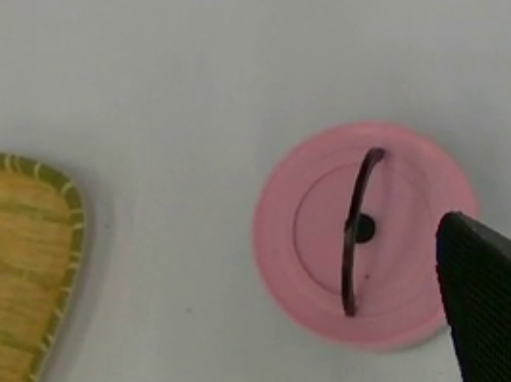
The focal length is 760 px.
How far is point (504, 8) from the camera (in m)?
0.494
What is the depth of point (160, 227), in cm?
52.3
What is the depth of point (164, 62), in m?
0.572
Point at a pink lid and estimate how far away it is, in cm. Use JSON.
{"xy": [417, 185], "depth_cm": 39.9}
